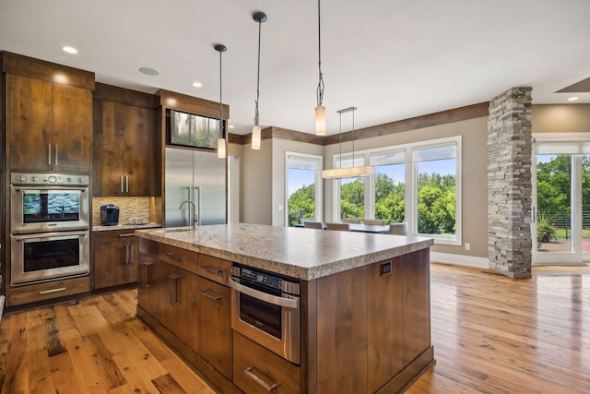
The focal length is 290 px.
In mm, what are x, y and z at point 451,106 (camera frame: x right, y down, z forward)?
(2798, -1618, 5219)

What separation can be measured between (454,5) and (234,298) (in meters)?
2.89

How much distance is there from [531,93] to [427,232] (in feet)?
9.38

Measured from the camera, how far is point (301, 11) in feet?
8.21

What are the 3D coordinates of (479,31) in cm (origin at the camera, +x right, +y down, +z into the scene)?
(180, -161, 284)

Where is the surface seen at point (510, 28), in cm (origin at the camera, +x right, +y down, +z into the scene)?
(206, -161, 279)

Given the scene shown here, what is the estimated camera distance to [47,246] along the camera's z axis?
3398 millimetres

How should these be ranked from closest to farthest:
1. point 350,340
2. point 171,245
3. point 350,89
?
point 350,340, point 171,245, point 350,89

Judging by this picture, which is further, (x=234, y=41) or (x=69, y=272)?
(x=69, y=272)

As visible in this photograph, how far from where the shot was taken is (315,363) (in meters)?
1.31

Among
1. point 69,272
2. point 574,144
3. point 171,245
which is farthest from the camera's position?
point 574,144

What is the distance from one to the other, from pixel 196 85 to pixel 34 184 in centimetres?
229

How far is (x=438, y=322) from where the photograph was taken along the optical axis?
9.59 ft

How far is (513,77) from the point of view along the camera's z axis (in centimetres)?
396

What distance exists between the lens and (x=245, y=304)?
1.59 metres

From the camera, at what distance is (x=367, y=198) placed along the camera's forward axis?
6.87 meters

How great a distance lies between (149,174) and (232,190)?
111 inches

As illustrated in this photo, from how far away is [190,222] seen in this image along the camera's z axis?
180 inches

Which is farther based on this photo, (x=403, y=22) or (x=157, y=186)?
(x=157, y=186)

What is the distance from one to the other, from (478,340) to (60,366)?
333cm

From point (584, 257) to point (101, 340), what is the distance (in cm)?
743

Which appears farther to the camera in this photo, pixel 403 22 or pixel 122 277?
pixel 122 277

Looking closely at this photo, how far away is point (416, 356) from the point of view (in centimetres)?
201
